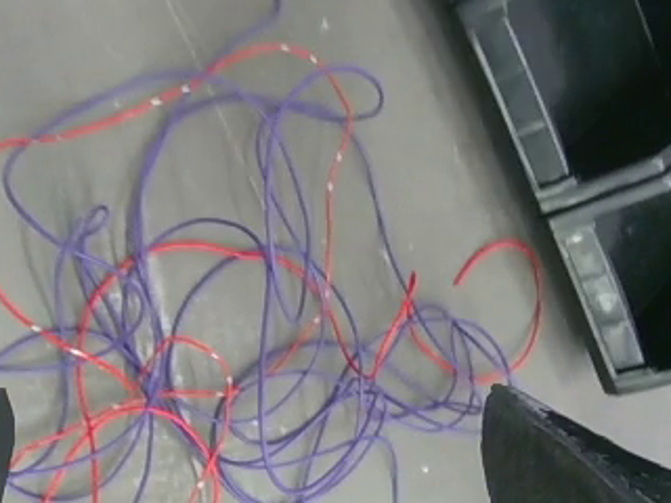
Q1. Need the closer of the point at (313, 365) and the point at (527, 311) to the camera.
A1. The point at (313, 365)

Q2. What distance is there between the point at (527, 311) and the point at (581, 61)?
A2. 15.3 centimeters

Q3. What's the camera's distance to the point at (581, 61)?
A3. 51.3 centimeters

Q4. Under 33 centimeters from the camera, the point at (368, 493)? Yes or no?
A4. No

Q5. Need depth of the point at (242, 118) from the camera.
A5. 38.9 centimeters

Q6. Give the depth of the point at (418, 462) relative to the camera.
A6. 44.7 centimeters

